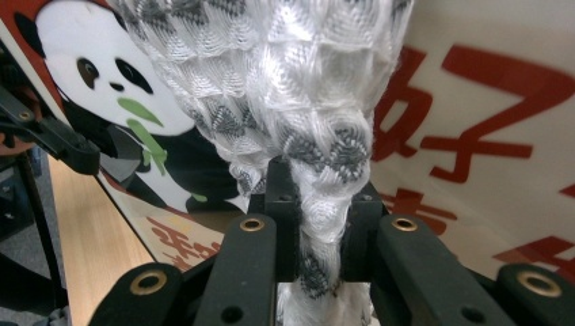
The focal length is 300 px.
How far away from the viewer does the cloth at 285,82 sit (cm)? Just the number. 6.7
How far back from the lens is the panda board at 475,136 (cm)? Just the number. 8.3
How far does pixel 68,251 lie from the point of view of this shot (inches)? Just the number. 14.6
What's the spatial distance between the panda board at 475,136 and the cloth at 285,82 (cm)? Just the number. 5.7
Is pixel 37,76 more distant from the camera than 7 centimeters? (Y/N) Y
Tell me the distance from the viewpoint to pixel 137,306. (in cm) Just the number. 5.2
